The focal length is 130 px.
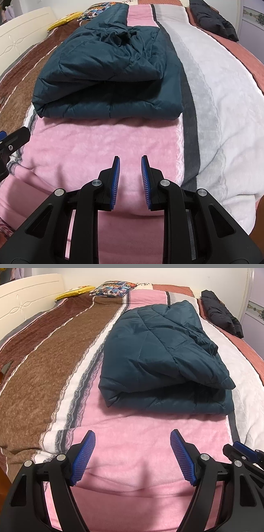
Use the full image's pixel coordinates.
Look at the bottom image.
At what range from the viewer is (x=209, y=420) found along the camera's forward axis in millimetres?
240

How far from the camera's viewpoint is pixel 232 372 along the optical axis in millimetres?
340

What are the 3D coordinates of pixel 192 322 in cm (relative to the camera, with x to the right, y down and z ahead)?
(12.0, -15.4, 19.5)

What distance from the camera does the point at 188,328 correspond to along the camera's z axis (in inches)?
7.52

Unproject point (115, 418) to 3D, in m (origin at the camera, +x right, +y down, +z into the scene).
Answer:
(-0.030, 0.035, 0.231)

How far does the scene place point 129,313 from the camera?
0.896ft

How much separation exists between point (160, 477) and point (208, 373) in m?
0.184

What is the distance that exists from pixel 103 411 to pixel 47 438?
0.124 m

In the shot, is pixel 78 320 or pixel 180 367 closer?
pixel 180 367

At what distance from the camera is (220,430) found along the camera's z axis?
0.228 meters

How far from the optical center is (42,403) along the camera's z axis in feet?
0.789

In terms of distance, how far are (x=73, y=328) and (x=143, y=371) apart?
1.735 ft

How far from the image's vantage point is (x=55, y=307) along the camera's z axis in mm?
757

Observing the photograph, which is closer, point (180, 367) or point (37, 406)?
point (180, 367)

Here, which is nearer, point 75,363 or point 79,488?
point 79,488

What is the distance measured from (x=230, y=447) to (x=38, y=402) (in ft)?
1.281

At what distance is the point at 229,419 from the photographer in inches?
9.57
